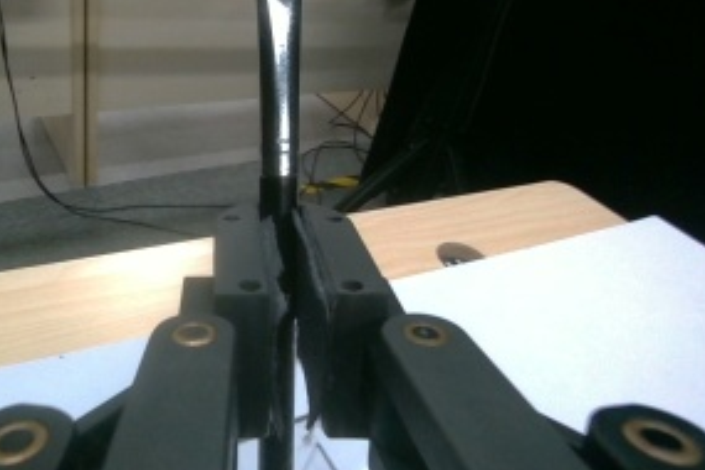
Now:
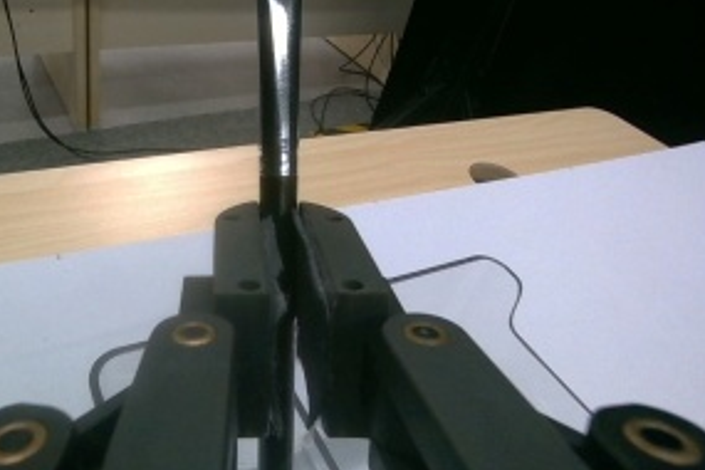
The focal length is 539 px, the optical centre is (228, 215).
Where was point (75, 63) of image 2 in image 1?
[73, 124]
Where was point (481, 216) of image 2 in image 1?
[446, 300]
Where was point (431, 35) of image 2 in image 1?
[414, 96]
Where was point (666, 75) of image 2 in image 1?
[634, 135]
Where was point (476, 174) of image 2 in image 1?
[444, 253]
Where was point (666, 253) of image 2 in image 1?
[617, 331]
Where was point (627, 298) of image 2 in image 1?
[578, 378]
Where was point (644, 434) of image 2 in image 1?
on the gripper
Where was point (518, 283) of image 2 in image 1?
hidden
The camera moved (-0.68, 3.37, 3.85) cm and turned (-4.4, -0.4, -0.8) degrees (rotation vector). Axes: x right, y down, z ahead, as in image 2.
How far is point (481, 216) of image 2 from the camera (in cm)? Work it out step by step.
In image 1: (446, 300)
Lens distortion: small
With the camera's turn undone = (446, 300) rotated by (4.4, 0.4, 0.8) degrees = (447, 261)
Shift in y = 261 − 216 = 45 px
Pixels from centre = 261 − 215 = 46 px
Depth = (focal length × move down − pixels from centre × move ahead) / shift = (539 × 3.37 − 46 × 3.85) / 45 = (1816.43 − 177.1) / 45 = 1639.33 / 45 = 36.4 cm
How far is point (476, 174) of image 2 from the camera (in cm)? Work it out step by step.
In image 1: (444, 253)
Lens distortion: small
With the camera's turn undone = (444, 253) rotated by (4.4, 0.4, 0.8) degrees = (448, 215)
Shift in y = 215 − 174 = 41 px
Pixels from centre = 215 − 215 = 0 px
Depth = (focal length × move down − pixels from centre × move ahead) / shift = (539 × 3.37 − 0 × 3.85) / 41 = (1816.43 − 0) / 41 = 1816.43 / 41 = 44.3 cm
